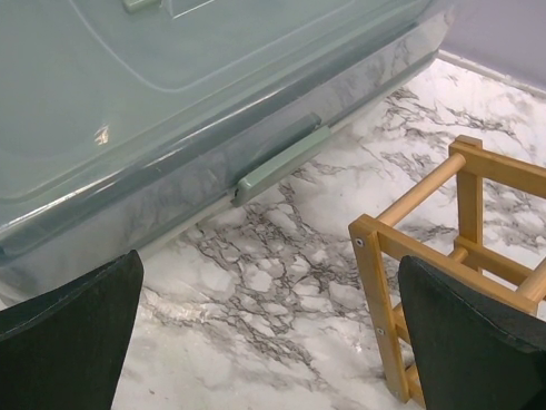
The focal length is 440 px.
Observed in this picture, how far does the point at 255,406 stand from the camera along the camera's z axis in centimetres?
40.2

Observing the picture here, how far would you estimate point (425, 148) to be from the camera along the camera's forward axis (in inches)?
20.71

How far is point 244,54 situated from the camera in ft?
0.849

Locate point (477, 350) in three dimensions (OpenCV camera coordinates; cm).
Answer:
(4.1, 2.9, 8.6)

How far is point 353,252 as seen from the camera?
0.466 meters

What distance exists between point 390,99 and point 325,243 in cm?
20.7

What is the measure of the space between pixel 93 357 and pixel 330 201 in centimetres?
38.3

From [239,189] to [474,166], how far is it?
181 mm

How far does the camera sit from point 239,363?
410mm

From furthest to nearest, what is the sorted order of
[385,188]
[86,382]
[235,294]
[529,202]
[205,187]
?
[529,202] > [385,188] > [235,294] > [205,187] > [86,382]

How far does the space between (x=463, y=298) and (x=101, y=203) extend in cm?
18.2

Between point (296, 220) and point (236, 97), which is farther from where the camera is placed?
point (296, 220)

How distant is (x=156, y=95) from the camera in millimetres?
238

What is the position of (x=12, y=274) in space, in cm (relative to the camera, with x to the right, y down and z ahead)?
(-13.3, 3.6, 22.6)

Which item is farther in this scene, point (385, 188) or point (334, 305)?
point (385, 188)

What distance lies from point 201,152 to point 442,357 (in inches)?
7.03

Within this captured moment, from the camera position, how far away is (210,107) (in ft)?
0.801

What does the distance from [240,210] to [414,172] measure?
0.215m

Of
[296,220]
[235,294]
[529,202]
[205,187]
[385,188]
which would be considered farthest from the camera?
[529,202]

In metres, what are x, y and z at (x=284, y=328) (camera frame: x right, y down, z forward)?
(0.011, 0.121, 0.429)

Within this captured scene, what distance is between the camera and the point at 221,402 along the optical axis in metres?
0.397

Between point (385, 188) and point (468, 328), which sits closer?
point (468, 328)

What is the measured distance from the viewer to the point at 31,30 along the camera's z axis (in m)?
0.235
